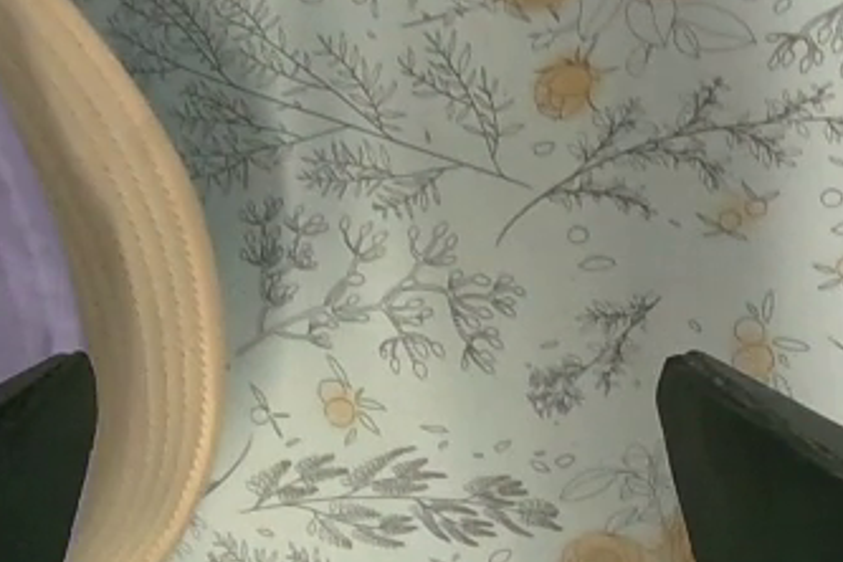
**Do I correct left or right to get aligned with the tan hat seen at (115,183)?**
left

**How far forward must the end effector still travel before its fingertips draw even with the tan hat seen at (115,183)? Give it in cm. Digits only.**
8

